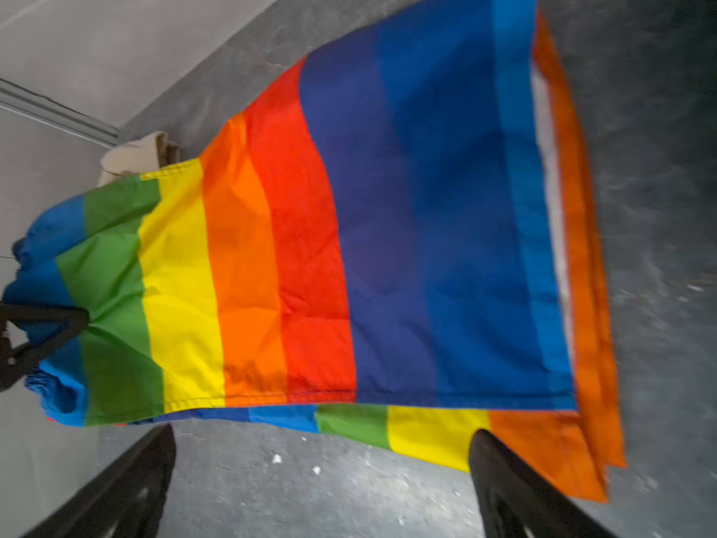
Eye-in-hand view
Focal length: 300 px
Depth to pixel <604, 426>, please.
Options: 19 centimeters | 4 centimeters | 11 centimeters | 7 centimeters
19 centimeters
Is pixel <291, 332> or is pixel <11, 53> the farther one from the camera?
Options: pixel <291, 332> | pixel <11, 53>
pixel <11, 53>
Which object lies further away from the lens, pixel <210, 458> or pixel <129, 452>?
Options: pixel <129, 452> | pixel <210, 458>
pixel <210, 458>
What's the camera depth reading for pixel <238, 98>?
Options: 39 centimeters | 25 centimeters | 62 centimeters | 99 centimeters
39 centimeters
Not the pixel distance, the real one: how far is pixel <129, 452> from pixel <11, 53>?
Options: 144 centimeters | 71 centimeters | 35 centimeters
71 centimeters
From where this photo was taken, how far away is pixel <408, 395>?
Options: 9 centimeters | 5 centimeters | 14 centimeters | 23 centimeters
23 centimeters
